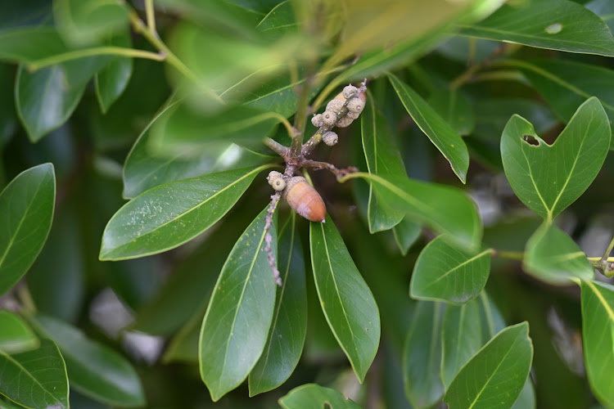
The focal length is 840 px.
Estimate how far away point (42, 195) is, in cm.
38.0
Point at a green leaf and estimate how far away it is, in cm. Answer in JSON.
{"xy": [239, 312], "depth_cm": 35.1}
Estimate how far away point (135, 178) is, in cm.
39.3
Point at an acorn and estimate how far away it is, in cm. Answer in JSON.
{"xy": [304, 199], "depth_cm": 35.4}
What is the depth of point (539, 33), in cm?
37.6
